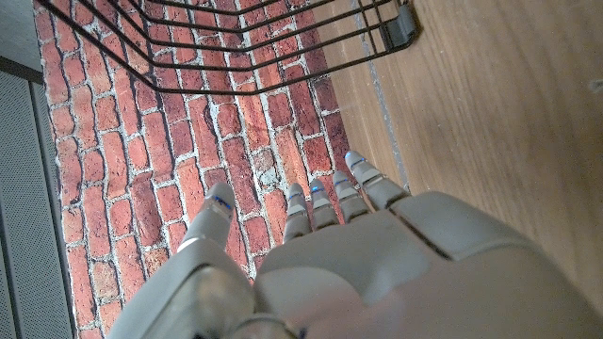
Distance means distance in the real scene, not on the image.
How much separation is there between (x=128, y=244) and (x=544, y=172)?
2.433ft

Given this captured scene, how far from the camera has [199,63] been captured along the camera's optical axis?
0.587 metres

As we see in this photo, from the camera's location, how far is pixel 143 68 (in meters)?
0.593

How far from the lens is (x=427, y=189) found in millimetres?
223

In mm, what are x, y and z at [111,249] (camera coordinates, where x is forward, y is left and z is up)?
(552, 488, -180)

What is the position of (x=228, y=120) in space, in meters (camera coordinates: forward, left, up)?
(0.569, 0.186, 0.137)

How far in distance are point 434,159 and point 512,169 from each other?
0.074 metres

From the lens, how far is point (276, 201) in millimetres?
544

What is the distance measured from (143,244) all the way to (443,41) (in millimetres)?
696

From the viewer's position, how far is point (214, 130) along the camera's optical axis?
0.568 m

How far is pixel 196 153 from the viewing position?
1.855ft

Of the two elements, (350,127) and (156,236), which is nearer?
(350,127)

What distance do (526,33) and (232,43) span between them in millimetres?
636

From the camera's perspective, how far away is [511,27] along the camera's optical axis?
4.11 inches

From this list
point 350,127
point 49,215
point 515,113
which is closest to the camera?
point 515,113

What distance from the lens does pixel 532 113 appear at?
0.343ft

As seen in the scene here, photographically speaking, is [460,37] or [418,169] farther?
[418,169]

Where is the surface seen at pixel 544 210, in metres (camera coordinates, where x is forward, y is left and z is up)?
(0.111, -0.131, -0.017)

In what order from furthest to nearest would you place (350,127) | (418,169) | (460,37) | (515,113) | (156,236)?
(156,236) → (350,127) → (418,169) → (460,37) → (515,113)

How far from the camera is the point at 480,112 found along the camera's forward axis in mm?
135

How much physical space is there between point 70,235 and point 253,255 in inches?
19.50

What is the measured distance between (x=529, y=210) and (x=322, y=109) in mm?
473
